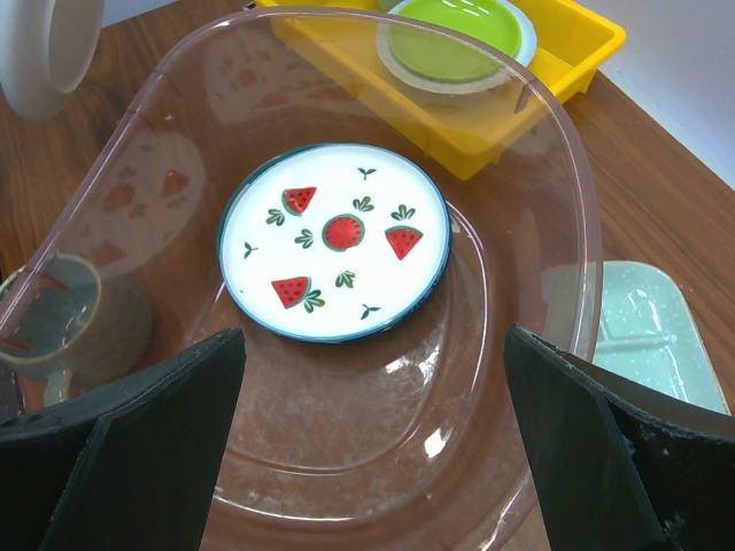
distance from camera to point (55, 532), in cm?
6.6 cm, roughly.

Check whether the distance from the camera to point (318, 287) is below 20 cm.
no

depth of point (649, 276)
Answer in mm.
I'd estimate 389 mm.

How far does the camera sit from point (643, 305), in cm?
I'd estimate 38.4 cm.

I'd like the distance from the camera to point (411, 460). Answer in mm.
The depth is 359 mm.

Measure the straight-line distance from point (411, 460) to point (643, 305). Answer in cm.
It's about 23.7 cm.

